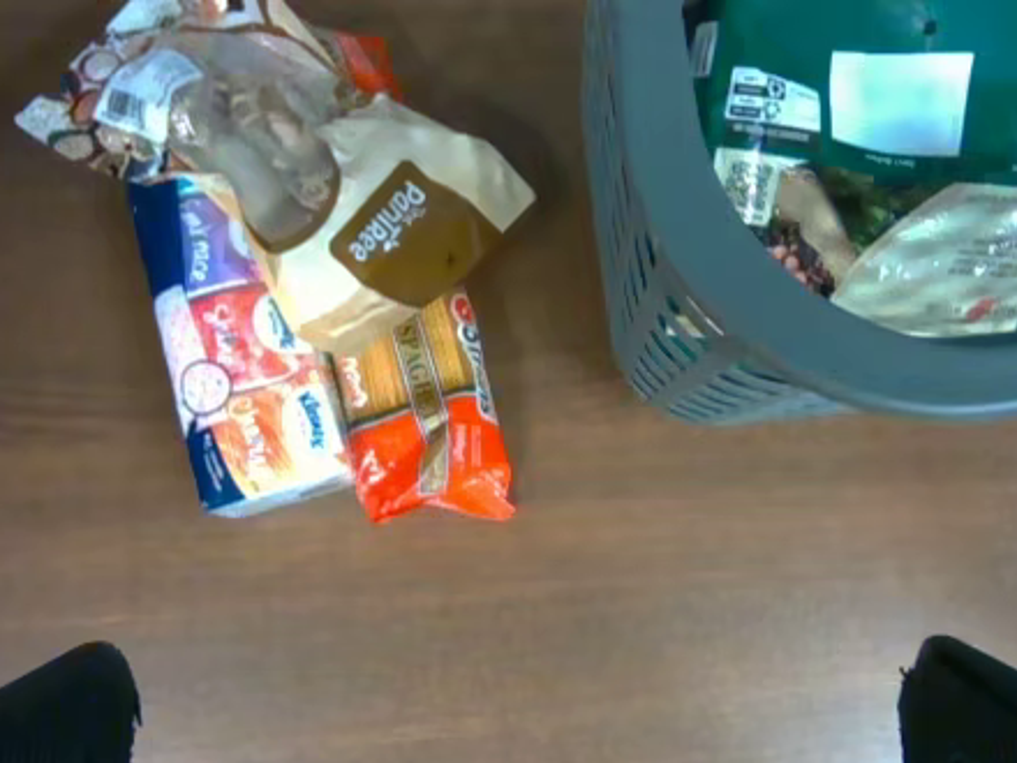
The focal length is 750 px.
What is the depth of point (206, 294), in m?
0.377
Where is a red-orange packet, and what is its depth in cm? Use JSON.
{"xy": [426, 440], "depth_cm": 38.5}
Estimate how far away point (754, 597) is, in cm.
42.6
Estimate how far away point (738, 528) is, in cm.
43.3
